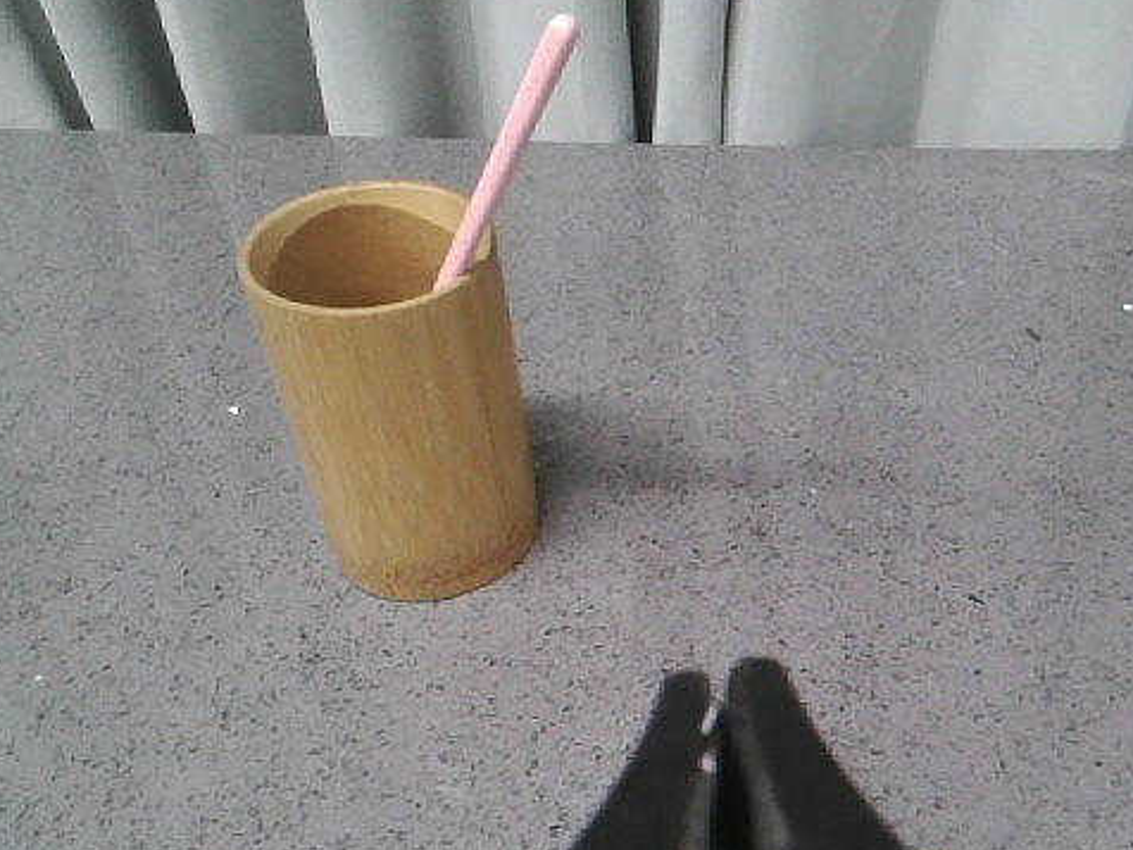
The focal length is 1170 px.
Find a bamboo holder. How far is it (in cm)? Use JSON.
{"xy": [393, 372], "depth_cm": 35.5}
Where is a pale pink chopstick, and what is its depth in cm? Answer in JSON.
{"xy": [562, 32], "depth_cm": 29.3}
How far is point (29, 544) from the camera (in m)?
0.454
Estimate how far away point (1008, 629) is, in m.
0.416
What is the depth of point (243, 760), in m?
0.377
